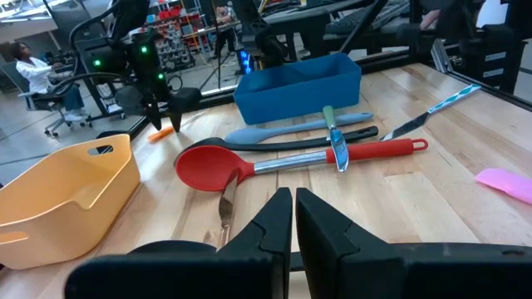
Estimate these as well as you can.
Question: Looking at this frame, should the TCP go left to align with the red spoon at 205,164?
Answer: Yes

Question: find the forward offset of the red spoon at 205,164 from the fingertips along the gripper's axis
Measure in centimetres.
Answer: 25.6 centimetres

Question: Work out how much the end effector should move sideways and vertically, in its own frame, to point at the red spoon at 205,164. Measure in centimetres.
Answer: Left by 10.0 centimetres, down by 9.2 centimetres

